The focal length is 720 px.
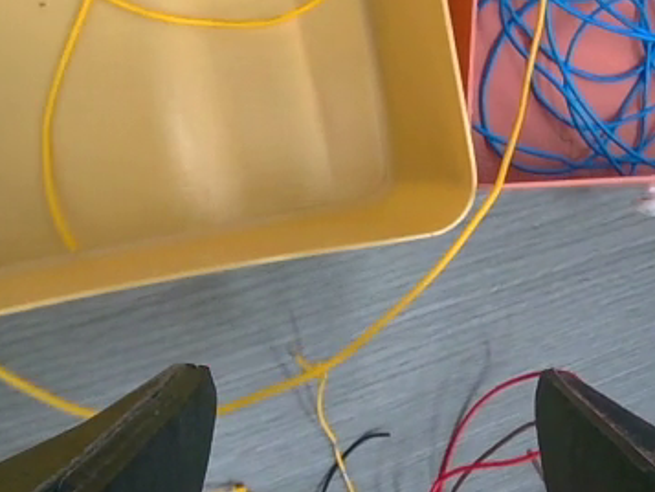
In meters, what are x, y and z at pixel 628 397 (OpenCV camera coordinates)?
(0.130, 0.065, 0.297)

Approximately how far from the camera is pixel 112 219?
229mm

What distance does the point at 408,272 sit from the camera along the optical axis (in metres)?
0.264

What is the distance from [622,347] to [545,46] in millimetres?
128

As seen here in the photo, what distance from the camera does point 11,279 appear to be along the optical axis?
21.0 cm

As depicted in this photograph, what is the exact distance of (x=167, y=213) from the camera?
0.766 ft

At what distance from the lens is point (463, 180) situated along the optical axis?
8.01 inches

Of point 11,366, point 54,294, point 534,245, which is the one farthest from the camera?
point 534,245

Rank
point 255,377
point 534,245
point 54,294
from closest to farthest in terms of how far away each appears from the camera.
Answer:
point 54,294
point 255,377
point 534,245

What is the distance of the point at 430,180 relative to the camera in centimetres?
22.4

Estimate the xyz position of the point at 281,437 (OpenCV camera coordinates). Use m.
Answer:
(-0.016, 0.068, 0.253)

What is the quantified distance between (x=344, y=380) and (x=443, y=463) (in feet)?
0.177

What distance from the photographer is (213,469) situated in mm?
247

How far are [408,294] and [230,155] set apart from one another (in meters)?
0.074

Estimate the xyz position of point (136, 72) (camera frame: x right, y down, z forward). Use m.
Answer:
(-0.057, -0.052, 0.227)

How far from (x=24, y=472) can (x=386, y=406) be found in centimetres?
18.8

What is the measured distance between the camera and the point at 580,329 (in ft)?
0.944

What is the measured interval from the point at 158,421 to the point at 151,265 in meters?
0.092

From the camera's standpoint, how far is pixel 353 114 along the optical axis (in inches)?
9.68

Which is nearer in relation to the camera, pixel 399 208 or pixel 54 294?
pixel 54 294

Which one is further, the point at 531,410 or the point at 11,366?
the point at 531,410

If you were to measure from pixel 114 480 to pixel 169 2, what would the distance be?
0.171 meters

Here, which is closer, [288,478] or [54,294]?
[54,294]
